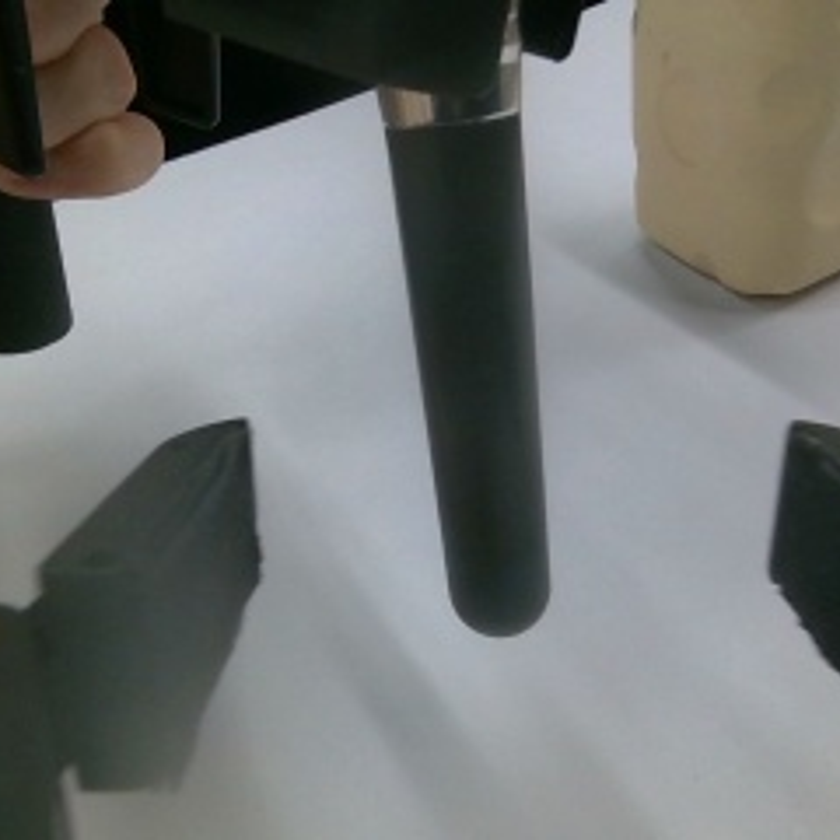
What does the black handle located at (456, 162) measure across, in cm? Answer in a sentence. The black handle located at (456, 162) is approximately 1.5 centimetres in width.
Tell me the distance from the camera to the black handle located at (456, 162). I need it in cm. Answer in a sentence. The estimated depth of the black handle located at (456, 162) from the camera is 8.6 centimetres.
